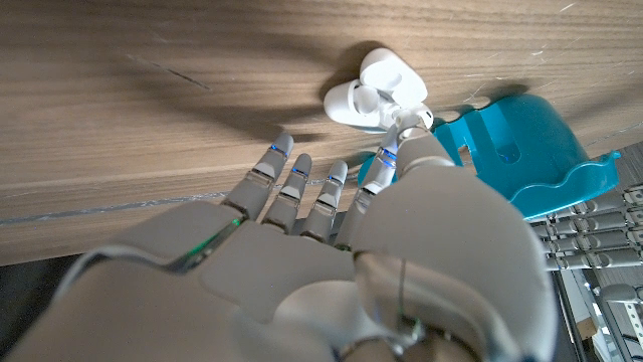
Question: The spot at pixel (565, 313) vs the spot at pixel (70, 31), which is nearer the lens?
Answer: That would be the spot at pixel (70, 31).

Question: The spot at pixel (71, 84) vs the spot at pixel (458, 56), which is nearer the lens?
Answer: That would be the spot at pixel (71, 84).

Question: The spot at pixel (474, 129) vs the spot at pixel (62, 150), which is nearer the lens?
Answer: That would be the spot at pixel (62, 150).

Question: I want to know how far the spot at pixel (438, 111) is from the camera. Roughly is fine.
Answer: About 21 centimeters from the camera.

